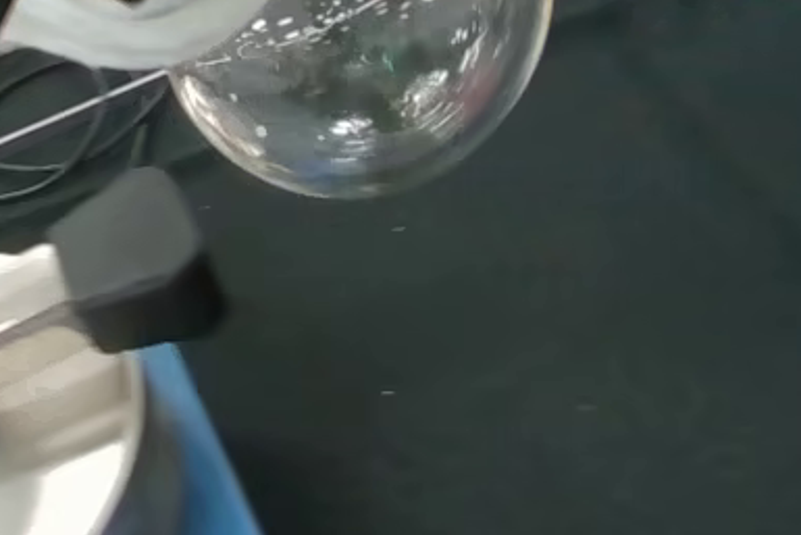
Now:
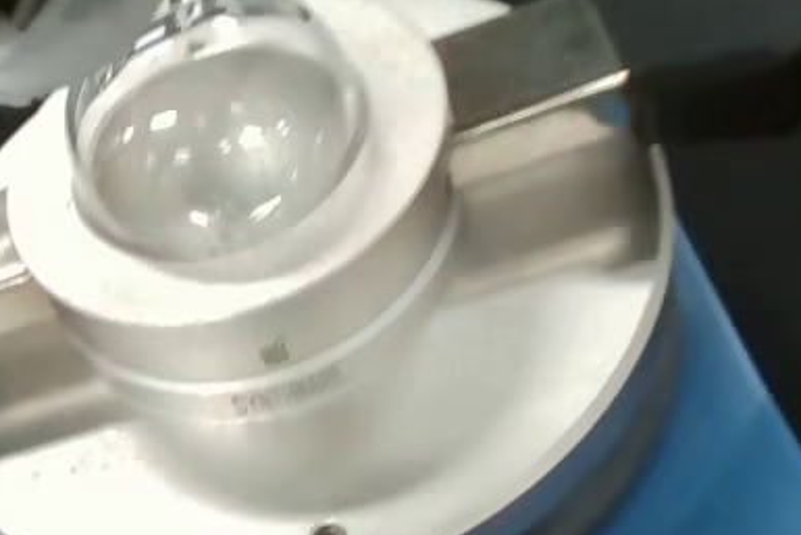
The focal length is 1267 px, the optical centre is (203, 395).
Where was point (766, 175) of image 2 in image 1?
[335, 367]
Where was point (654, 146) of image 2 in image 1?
[125, 352]
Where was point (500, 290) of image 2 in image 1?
[12, 477]
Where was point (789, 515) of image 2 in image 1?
out of view
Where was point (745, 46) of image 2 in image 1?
[150, 273]
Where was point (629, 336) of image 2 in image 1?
[102, 501]
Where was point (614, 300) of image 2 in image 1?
[94, 475]
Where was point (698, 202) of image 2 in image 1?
[283, 395]
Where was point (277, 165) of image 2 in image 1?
out of view
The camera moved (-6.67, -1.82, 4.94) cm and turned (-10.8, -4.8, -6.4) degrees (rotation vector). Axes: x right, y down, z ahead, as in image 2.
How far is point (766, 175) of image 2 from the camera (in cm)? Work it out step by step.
Match in image 1: (335, 367)
Lens distortion: small
Without the rotation = (335, 367) rotated by (10.8, 4.8, 6.4) degrees = (464, 144)
Disparity in x = 464 - 766 = -302 px
Pixels from centre = 464 - 203 = 261 px
Depth = (focal length * move right - pixels from centre * move ahead) / disparity = (1267 * (-6.67) - 261 * 4.94) / (-302) = (-8450.89 - 1289.34) / (-302) = -9740.23 / (-302) = 32.3 cm
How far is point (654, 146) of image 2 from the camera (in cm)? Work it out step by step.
Match in image 1: (125, 352)
Lens distortion: small
Without the rotation = (125, 352) rotated by (10.8, 4.8, 6.4) degrees = (250, 106)
Disparity in x = 250 - 654 = -404 px
Pixels from centre = 250 - 203 = 47 px
Depth = (focal length * move right - pixels from centre * move ahead) / disparity = (1267 * (-6.67) - 47 * 4.94) / (-404) = (-8450.89 - 232.18) / (-404) = -8683.07 / (-404) = 21.5 cm
